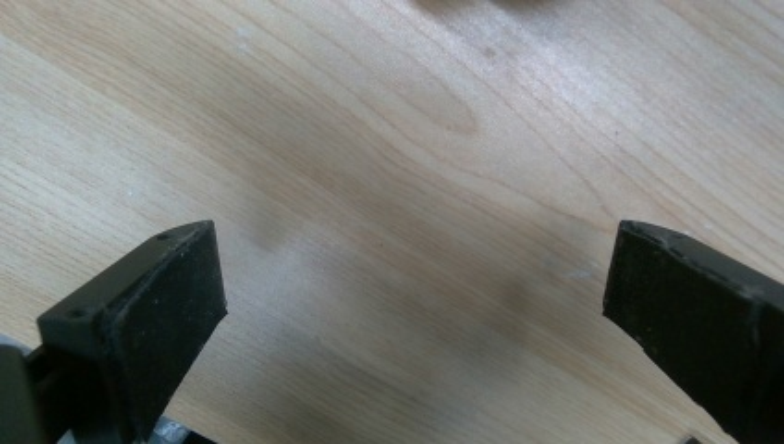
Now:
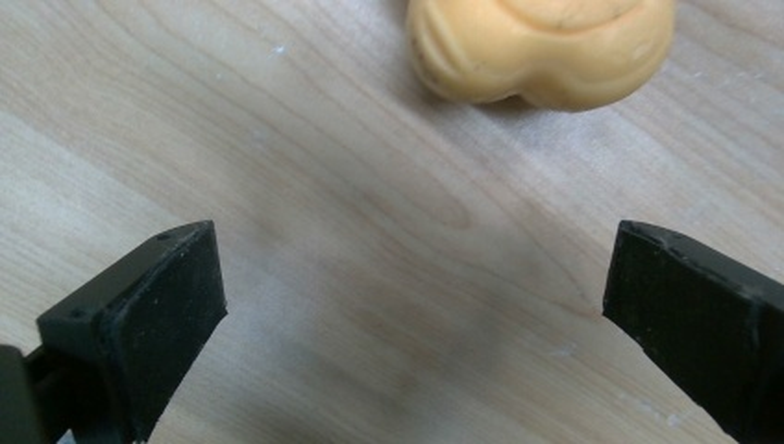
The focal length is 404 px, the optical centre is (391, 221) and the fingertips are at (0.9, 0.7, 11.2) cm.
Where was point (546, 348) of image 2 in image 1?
[564, 267]
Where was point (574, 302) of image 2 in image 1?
[594, 215]
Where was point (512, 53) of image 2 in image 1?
out of view
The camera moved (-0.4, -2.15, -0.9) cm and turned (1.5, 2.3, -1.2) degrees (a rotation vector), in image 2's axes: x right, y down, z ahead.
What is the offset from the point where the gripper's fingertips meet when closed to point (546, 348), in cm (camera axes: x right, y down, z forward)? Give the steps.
In image 1: (564, 267)
Lens distortion: small
With the camera's turn undone = (564, 267) rotated by (-1.5, -2.3, 1.2) degrees = (545, 280)
Disparity in y = 280 - 348 = -68 px
Pixels from centre = 280 - 221 = 59 px
Depth = (focal length · move down - pixels from centre · move ahead) / disparity = (404 · (-2.15) - 59 · (-0.9)) / (-68) = (-868.6 - (-53.1)) / (-68) = -815.5 / (-68) = 12.0 cm
Right of the camera = (x - centre x) · depth / focal length = (546 - 391) · 12.0 / 404 = 4.6 cm
Down from the camera = (y - centre y) · depth / focal length = (348 - 221) · 12.0 / 404 = 3.8 cm
Offset = (right, down, depth) - fingertips = (4.6, 3.8, 12.0) - (0.9, 0.7, 11.2) = (3.7, 3.1, 0.8) cm
Between the fingers? no
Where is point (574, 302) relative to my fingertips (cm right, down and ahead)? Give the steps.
In image 1: (594, 215)
Lens distortion: small
With the camera's turn undone = (594, 215) rotated by (-1.5, -2.3, 1.2) degrees = (574, 230)
Disparity in y = 230 - 302 = -72 px
Pixels from centre = 230 - 221 = 9 px
Depth = (focal length · move down - pixels from centre · move ahead) / disparity = (404 · (-2.15) - 9 · (-0.9)) / (-72) = (-868.6 - (-8.1)) / (-72) = -860.5 / (-72) = 12.0 cm
Right of the camera = (x - centre x) · depth / focal length = (574 - 391) · 12.0 / 404 = 5.4 cm
Down from the camera = (y - centre y) · depth / focal length = (302 - 221) · 12.0 / 404 = 2.4 cm
Offset = (right, down, depth) - fingertips = (5.4, 2.4, 12.0) - (0.9, 0.7, 11.2) = (4.5, 1.7, 0.8) cm
Between the fingers? no
